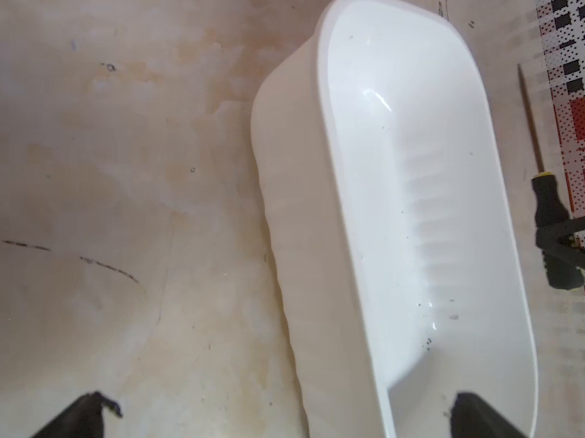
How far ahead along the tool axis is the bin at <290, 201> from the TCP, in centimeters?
8.9

